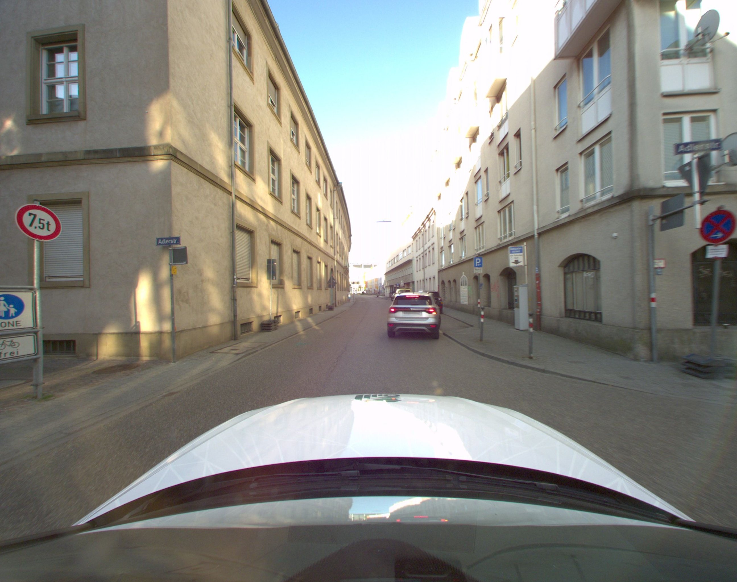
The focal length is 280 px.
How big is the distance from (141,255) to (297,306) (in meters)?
9.55

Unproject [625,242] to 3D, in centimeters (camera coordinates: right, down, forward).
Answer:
(573, -105, 628)

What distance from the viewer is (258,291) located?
11337mm

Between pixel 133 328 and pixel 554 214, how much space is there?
1240 cm

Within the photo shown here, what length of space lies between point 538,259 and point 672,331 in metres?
4.29

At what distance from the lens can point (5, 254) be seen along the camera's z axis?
284 inches

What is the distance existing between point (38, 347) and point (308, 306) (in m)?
14.0

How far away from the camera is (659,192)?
589 cm

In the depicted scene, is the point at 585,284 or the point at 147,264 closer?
the point at 147,264

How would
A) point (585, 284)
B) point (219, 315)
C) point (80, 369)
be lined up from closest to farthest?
point (80, 369) → point (585, 284) → point (219, 315)

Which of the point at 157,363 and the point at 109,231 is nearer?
the point at 157,363

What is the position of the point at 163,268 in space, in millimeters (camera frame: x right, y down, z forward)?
(-5198, -511, 6819)

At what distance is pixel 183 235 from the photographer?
7.12 metres

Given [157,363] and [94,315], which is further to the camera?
[94,315]

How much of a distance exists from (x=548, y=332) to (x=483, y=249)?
6.88 m

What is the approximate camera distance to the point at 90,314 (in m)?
7.01

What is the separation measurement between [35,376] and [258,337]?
4782 mm

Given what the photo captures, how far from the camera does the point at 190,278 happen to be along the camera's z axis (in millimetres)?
7408

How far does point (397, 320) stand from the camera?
29.2 feet

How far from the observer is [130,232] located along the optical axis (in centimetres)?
690

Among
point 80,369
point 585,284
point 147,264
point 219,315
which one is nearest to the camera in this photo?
point 80,369

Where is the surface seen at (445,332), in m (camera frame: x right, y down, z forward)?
(2.62, 1.52, 10.00)

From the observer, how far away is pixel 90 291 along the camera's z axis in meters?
7.01
